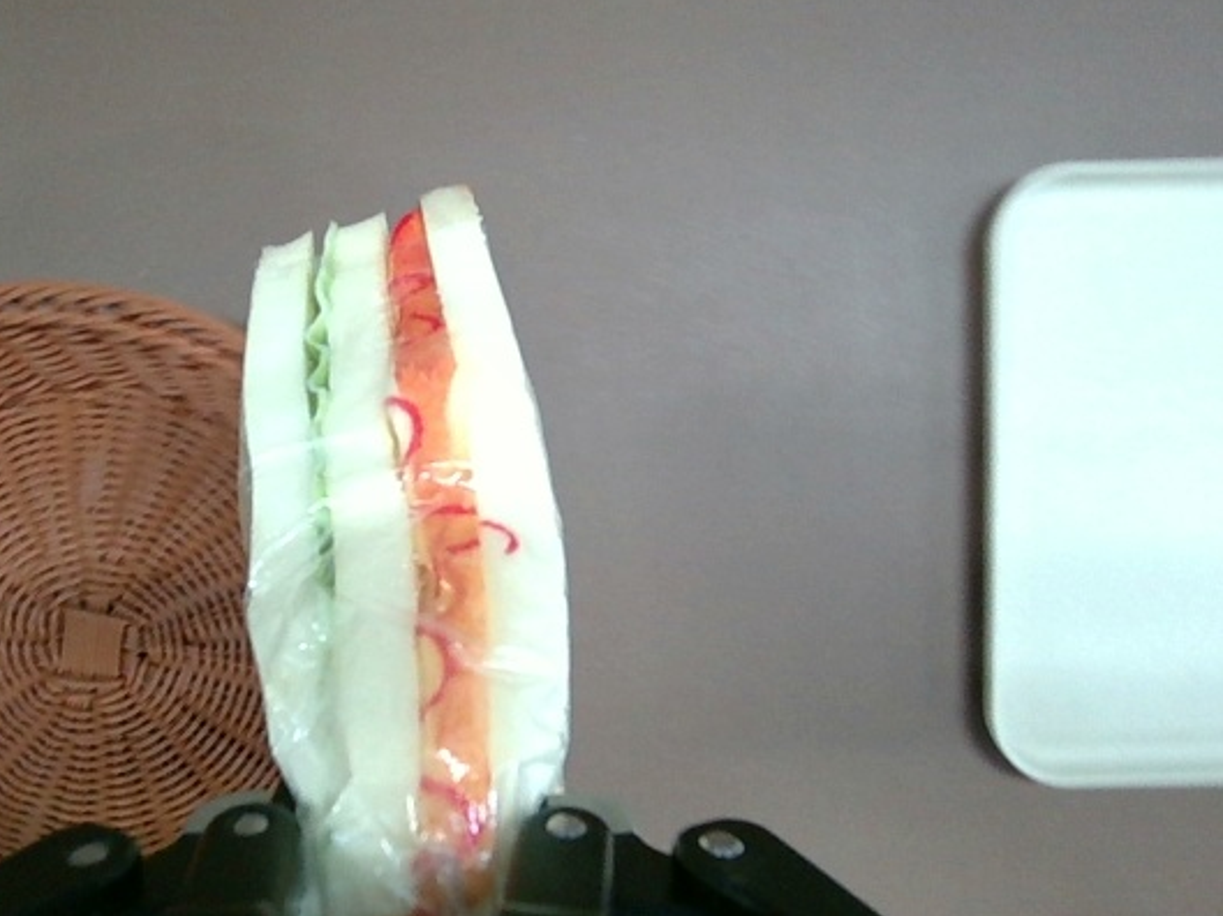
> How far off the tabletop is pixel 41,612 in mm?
Pixel 41,612 is 19mm above the tabletop.
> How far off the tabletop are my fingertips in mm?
The tool tip's height over the tabletop is 230mm.
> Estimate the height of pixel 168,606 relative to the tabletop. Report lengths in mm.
Measured up from the tabletop, pixel 168,606 is at 18mm.
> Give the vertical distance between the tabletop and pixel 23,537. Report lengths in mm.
Relative to the tabletop, the height of pixel 23,537 is 19mm.
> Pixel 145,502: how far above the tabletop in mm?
Pixel 145,502 is 19mm above the tabletop.
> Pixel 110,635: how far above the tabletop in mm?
Relative to the tabletop, the height of pixel 110,635 is 19mm.
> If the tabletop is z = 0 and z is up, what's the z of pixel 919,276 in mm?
Measured up from the tabletop, pixel 919,276 is at 0mm.
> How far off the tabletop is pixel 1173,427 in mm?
Relative to the tabletop, the height of pixel 1173,427 is 0mm.
